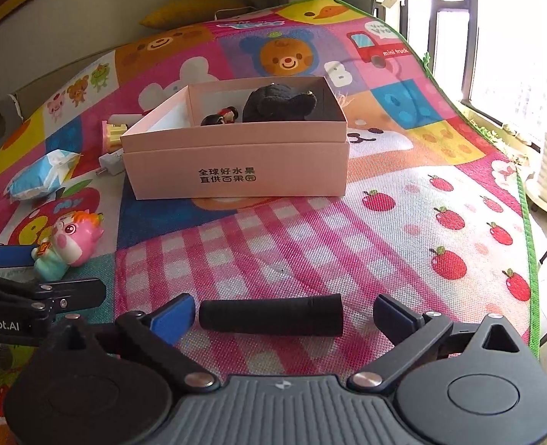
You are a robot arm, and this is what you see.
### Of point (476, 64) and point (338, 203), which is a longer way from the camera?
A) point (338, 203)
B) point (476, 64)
B)

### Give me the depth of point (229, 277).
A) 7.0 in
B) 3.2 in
A)

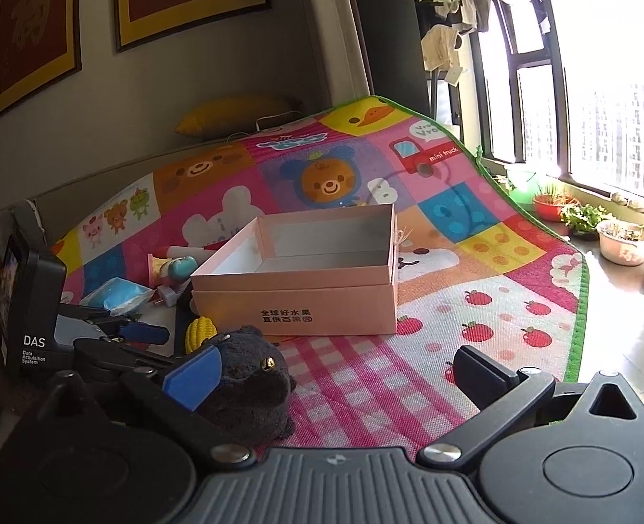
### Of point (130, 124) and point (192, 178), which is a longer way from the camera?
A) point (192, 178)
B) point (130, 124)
B)

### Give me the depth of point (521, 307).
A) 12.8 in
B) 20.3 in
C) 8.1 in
A)

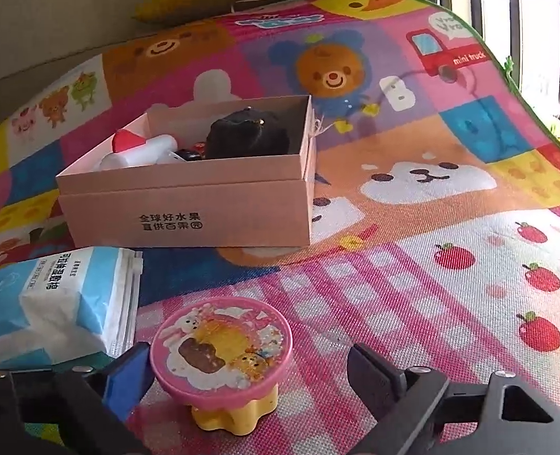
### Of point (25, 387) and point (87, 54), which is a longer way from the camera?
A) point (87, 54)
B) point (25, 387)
A)

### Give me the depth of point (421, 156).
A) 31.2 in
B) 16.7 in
B)

